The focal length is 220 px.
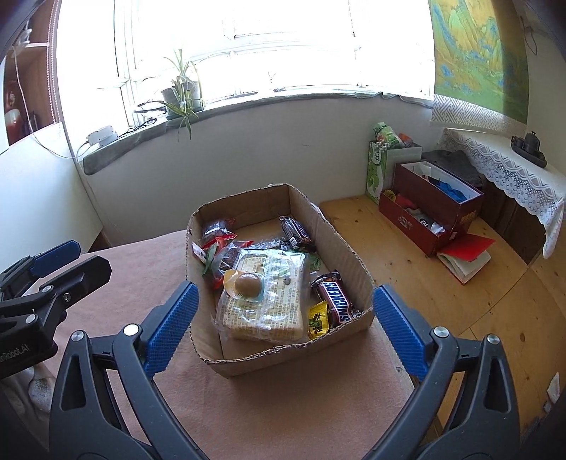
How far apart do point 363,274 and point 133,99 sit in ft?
5.225

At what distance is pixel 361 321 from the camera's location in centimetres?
16.7

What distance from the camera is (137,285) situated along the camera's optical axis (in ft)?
0.947

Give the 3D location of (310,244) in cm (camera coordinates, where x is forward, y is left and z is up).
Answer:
(29.3, -3.4, -2.8)

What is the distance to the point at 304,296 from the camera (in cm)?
21.7

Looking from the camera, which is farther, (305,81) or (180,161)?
(305,81)

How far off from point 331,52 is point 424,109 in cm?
84.3

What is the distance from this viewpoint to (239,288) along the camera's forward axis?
0.206 m

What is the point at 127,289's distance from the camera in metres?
0.282

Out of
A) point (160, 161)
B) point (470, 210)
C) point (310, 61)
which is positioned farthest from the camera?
point (310, 61)

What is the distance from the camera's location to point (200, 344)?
16.0 centimetres

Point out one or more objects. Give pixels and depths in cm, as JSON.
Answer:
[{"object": "pink-covered counter", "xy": [283, 407], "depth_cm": 14.7}, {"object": "cardboard box", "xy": [350, 255], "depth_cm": 22.1}]

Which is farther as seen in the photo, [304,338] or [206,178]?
[206,178]

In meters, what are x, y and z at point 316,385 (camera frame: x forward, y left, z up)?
(0.162, -0.030, -0.152)

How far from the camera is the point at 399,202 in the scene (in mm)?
703

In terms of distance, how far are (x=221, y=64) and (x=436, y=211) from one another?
1.383 meters

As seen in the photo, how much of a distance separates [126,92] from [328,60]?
137.0 cm

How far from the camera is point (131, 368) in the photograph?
0.141 ft
